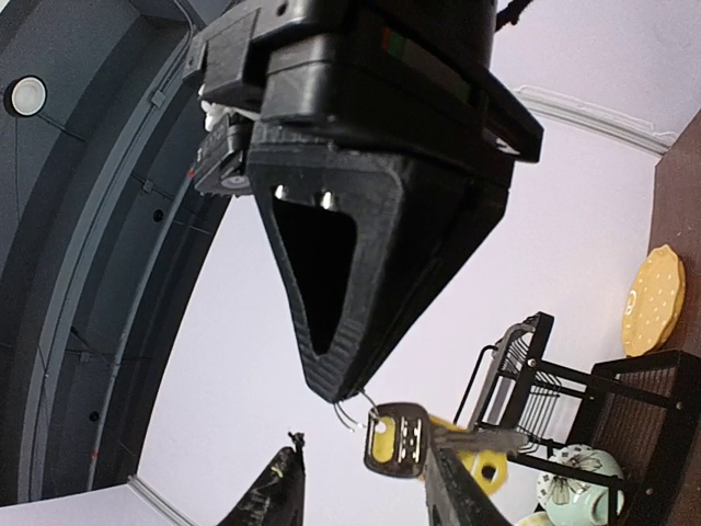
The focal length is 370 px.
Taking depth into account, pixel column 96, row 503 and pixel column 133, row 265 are 2.39 m apart.
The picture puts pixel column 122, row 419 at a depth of 2.65 m.
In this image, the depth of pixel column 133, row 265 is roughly 2.58 m.
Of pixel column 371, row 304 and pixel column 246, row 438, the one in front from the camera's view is pixel column 371, row 304.
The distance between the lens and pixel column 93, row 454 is 2.39 m.
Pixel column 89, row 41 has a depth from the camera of 1.65 m.
